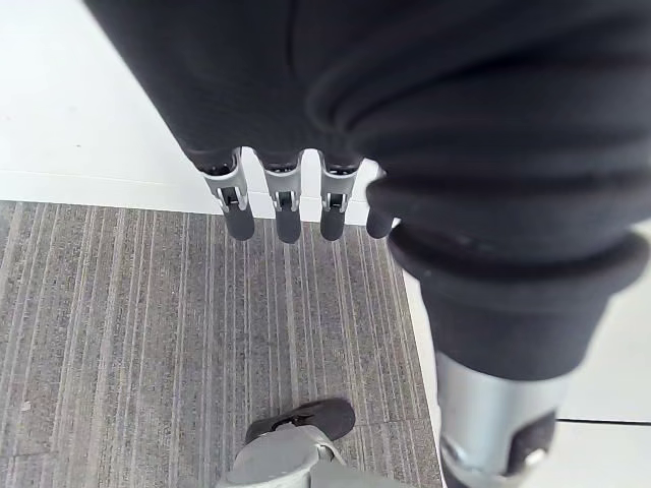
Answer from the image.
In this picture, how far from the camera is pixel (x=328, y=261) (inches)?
27.9in or so.
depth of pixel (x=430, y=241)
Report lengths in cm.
Looks like 6.4cm.
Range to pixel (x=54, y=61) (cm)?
I'd estimate 36.6cm.
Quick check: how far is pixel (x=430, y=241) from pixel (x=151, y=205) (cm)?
That's roughly 69.8cm.
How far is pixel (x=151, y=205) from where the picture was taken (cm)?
The depth is 63.4cm.
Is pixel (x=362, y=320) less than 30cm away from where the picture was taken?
no
